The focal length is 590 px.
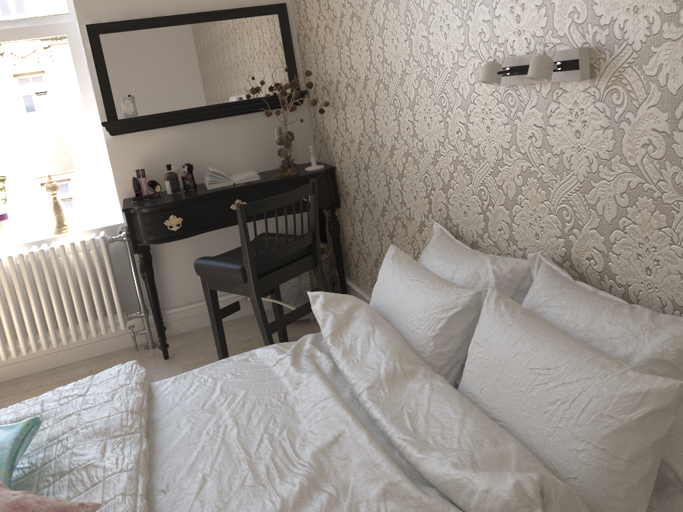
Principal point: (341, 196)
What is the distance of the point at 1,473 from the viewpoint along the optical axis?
47.4 inches

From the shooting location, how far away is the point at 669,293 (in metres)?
1.22

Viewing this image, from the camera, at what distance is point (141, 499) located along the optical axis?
3.84 ft

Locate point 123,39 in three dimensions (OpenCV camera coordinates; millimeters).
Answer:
(-1131, -820, 3057)

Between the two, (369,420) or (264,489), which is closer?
(264,489)

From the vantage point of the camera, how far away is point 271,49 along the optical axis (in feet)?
10.9

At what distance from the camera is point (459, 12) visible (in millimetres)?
1738

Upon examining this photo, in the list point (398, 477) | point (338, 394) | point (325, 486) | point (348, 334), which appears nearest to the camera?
point (398, 477)

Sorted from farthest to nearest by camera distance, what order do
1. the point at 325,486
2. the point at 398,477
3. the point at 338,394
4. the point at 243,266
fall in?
the point at 243,266 > the point at 338,394 > the point at 325,486 > the point at 398,477

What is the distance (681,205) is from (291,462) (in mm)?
966

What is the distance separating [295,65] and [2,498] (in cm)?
267

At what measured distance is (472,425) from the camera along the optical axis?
1179mm

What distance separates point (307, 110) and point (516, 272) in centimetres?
209

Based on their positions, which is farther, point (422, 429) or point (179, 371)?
point (179, 371)

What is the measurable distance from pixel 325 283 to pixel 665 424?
186 cm

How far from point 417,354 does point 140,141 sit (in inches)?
84.6

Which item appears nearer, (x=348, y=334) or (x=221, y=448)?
(x=221, y=448)

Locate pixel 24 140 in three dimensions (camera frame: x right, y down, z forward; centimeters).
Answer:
(-158, -28, 293)

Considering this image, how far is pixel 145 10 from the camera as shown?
3080 millimetres

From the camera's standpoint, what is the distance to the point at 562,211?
1482mm

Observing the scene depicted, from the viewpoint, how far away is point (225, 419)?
1.50 meters

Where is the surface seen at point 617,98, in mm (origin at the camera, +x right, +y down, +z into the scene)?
(582, -207, 1239)

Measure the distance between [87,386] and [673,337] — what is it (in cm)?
149
